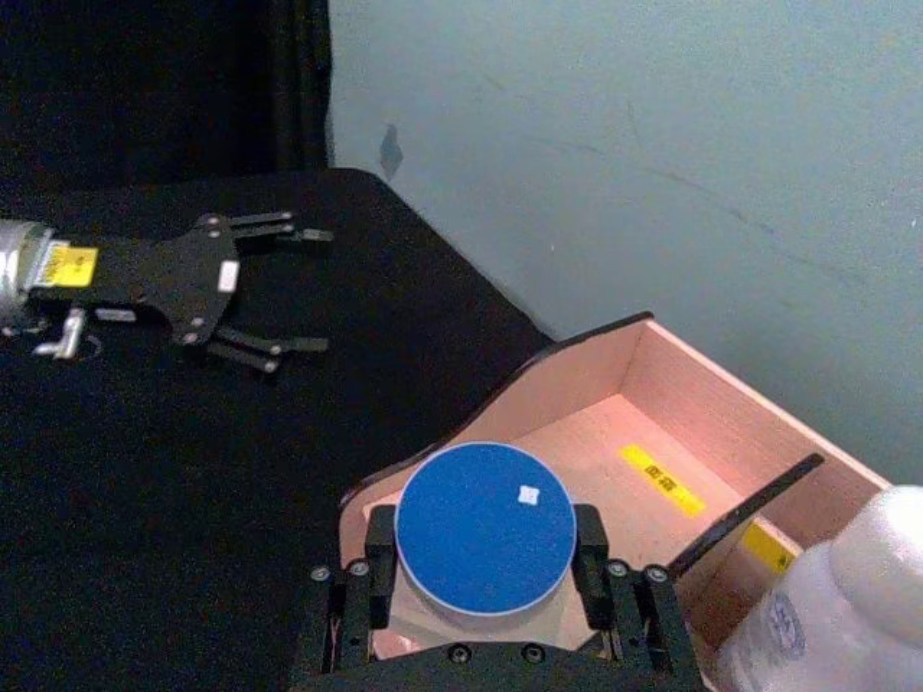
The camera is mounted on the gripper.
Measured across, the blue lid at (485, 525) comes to 1.9 inches.
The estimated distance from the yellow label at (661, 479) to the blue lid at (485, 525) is 6.8 inches.
